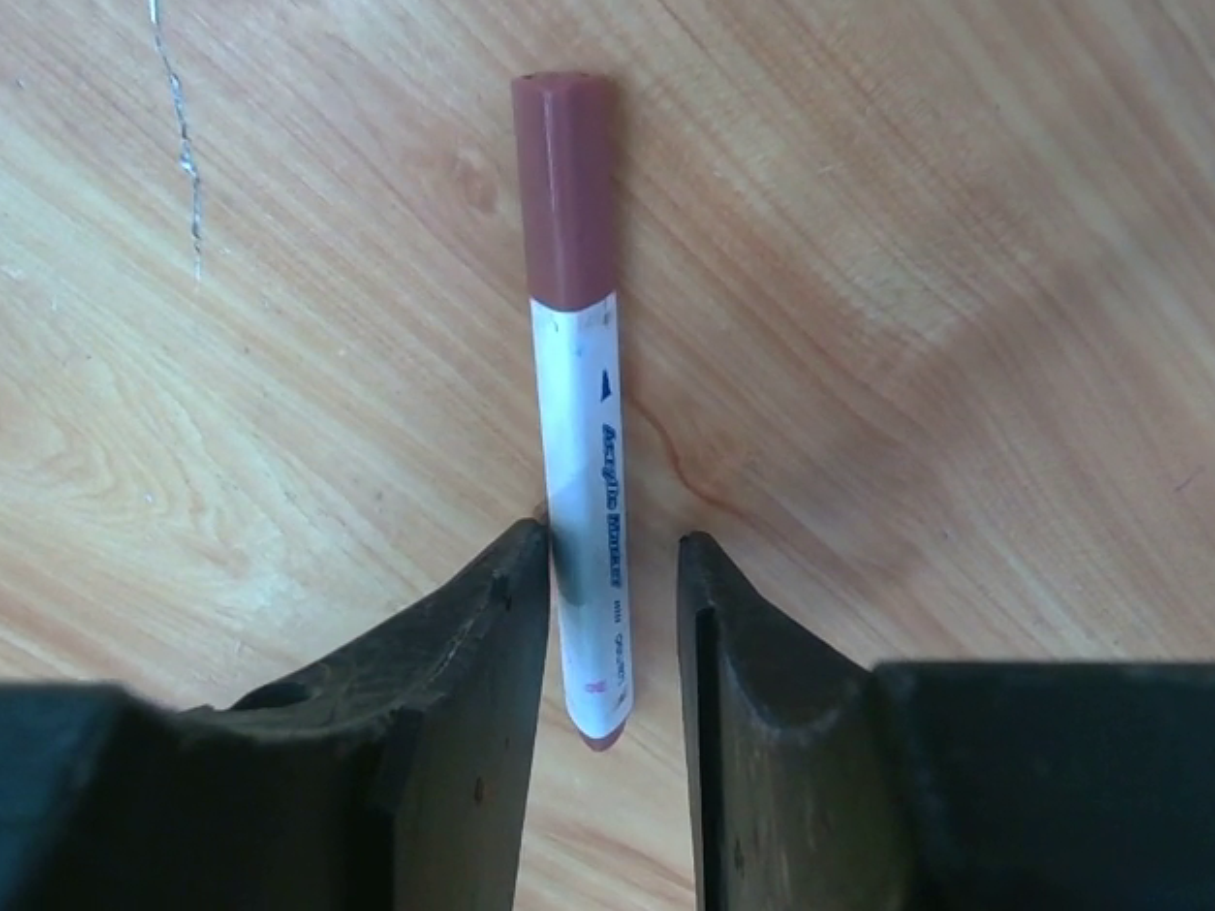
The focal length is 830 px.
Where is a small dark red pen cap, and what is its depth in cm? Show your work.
Position in the image: (562, 97)
Edges: (563, 72), (566, 310)
Span in the image = √((566 - 563)² + (310 - 72)²) = 238 px
Real span ≈ 3.2 cm
Distance from the camera = focal length × real span / span in the image = 830 × 3.2 / 238 = 11.2 cm
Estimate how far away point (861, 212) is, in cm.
11.9
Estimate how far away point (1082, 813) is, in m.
0.031
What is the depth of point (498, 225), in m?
0.123
